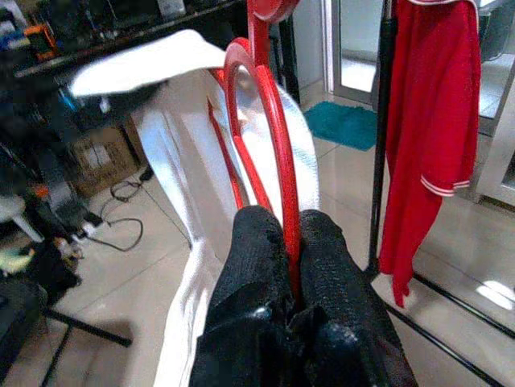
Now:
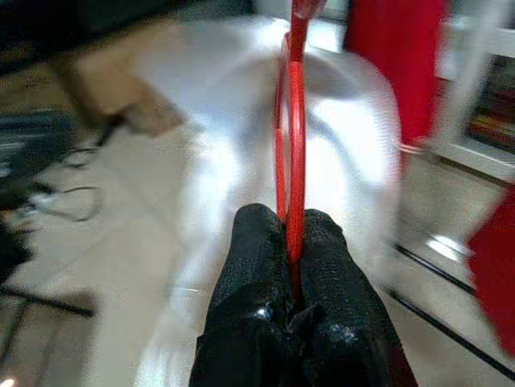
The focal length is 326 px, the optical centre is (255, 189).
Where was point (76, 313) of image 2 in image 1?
[114, 340]
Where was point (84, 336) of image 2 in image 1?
[120, 364]
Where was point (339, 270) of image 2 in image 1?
on the gripper
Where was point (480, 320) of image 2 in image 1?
out of view
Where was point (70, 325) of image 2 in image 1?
[108, 352]
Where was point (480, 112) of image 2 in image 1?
out of view
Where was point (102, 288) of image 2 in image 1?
[140, 317]
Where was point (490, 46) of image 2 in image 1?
out of view
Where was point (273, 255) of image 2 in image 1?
on the gripper
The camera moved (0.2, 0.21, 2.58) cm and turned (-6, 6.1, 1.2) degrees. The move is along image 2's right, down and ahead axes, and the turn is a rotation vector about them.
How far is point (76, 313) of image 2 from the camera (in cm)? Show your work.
Same point in image 1: (114, 340)
Lens distortion: small
Without the rotation = (114, 340) rotated by (6, -6.1, -1.2) degrees = (81, 310)
Shift in x = 81 − 76 = 5 px, too small to triangulate
Depth ≈ 92.5 cm
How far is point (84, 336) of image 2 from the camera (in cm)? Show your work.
Same point in image 1: (120, 364)
Lens distortion: small
Without the rotation = (120, 364) rotated by (6, -6.1, -1.2) degrees = (89, 333)
Shift in x = 89 − 84 = 5 px, too small to triangulate
Depth ≈ 87.7 cm
